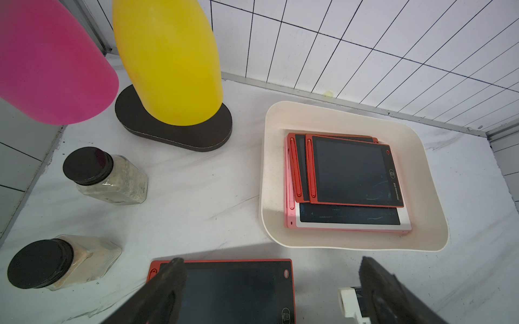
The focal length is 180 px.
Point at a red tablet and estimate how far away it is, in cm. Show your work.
Position in the image: (350, 168)
Endpoints: (352, 205), (356, 140)
Apparent size = √((356 − 352)² + (205 − 140)²) = 65 px
Actual size ≈ 14.5 cm
Distance from the camera = focal length × actual size ÷ apparent size = 180 × 14.5 ÷ 65 = 40.2 cm
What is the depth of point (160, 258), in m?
0.29
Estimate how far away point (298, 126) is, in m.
0.42
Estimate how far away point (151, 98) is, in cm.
16.4
